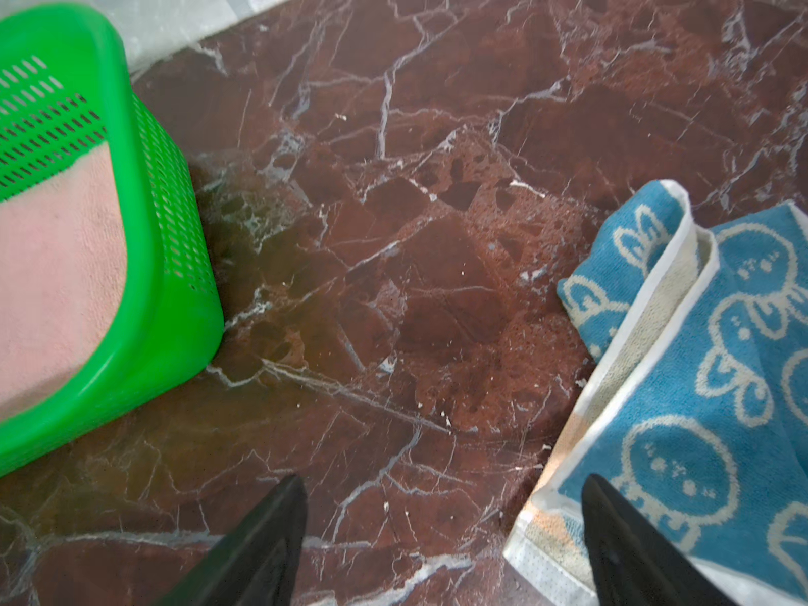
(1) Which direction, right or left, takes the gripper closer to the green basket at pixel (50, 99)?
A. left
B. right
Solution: A.
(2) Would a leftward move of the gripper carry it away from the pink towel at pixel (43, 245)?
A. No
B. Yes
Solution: A.
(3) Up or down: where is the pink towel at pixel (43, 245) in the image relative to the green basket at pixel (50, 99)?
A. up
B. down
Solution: B.
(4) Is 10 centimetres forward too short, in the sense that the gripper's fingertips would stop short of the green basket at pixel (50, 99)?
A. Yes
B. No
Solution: A.
